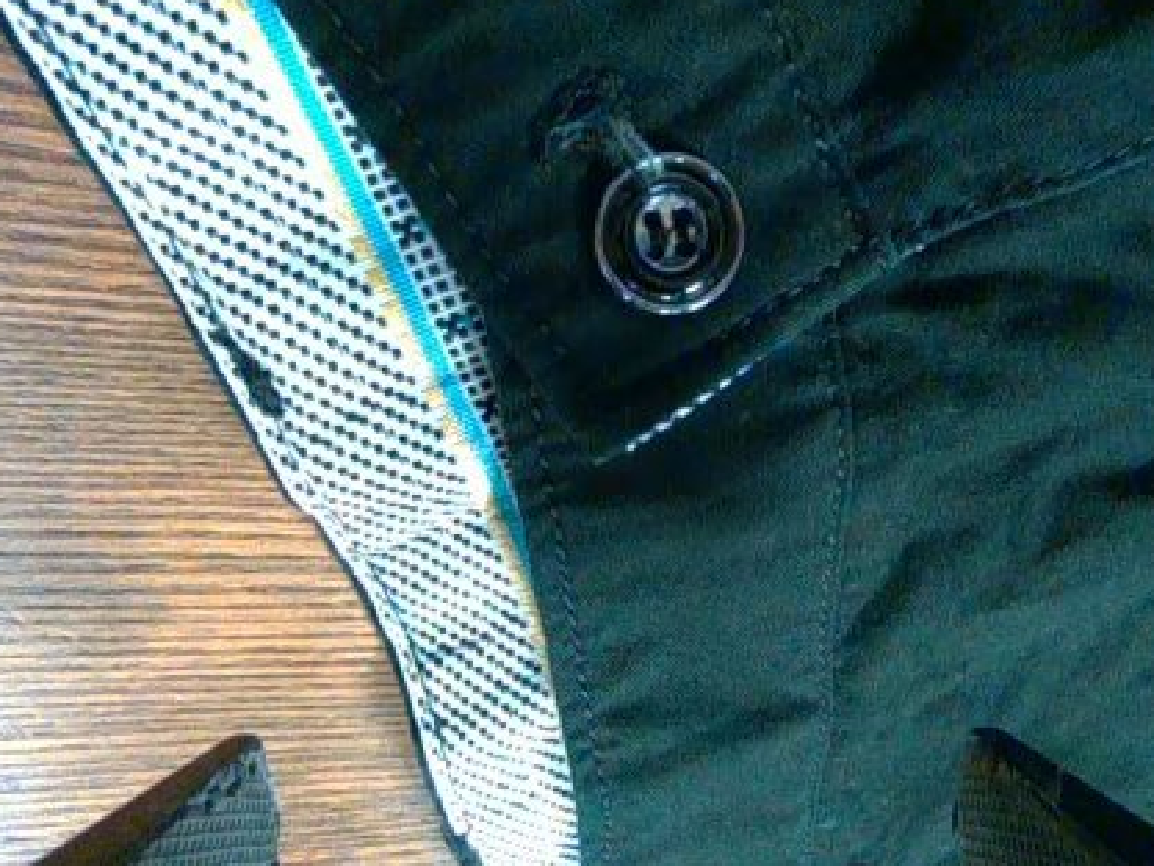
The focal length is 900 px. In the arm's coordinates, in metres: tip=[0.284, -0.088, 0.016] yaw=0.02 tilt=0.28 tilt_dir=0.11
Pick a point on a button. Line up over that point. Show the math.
Button: pixel (668, 231)
Going straight down, the gripper lands at: (564, 644)
Offset right in the picture ≈ 0.014 m
Offset up in the picture ≈ 0.052 m
Picture right, in the arm's axes = (cos(yaw), sin(yaw)) = (cos(0.02), sin(0.02)) = (1.000, 0.020)
Picture up, in the arm's axes = (-sin(yaw), cos(yaw)) = (-0.020, 1.000)
Move = offset right × picture right + offset up × picture up = 0.014 × (1.000, 0.020) + 0.052 × (-0.020, 1.000) = (0.013, 0.052) m
New position = tip + move = (0.284, -0.088) + (0.013, 0.052) = (0.297, -0.036) m
Distance to move = √(0.013² + 0.052²) = 0.054 m
Lined up to begin with (within 0.02 m)? 0.054 ≥ 0.02, so no
